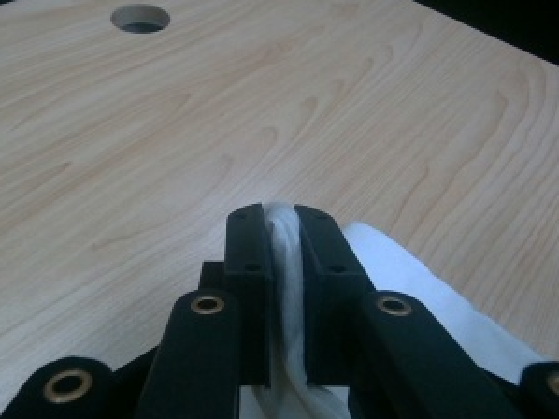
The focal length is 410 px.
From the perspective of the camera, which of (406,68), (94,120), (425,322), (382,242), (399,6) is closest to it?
(425,322)

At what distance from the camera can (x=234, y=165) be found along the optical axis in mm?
247

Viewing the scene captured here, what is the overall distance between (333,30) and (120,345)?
32.0cm

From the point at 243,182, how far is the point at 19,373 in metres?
0.15

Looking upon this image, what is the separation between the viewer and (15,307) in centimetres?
17.0

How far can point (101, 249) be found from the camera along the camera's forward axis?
195 mm

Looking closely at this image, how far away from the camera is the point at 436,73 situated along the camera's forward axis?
0.35 metres

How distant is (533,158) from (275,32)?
0.728ft

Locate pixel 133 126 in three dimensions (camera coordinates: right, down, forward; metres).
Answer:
(-0.094, -0.054, 0.253)

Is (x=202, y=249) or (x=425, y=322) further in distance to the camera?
(x=202, y=249)

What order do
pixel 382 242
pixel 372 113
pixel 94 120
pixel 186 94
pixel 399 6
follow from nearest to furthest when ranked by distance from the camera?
pixel 382 242 < pixel 94 120 < pixel 186 94 < pixel 372 113 < pixel 399 6

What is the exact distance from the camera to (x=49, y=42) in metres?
0.29

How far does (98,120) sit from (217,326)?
0.23 m

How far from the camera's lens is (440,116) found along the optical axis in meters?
0.32

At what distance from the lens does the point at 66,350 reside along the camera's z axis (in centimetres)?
16.4

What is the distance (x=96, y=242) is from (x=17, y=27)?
8.69 inches

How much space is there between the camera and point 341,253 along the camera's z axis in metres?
0.09

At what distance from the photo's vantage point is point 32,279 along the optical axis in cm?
17.9

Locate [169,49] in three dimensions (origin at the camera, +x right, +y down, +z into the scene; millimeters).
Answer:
(-87, -126, 311)

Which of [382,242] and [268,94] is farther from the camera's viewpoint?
[268,94]

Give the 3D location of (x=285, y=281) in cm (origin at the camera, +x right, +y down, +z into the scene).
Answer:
(0.1, 1.6, 8.8)

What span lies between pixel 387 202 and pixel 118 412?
21.7cm
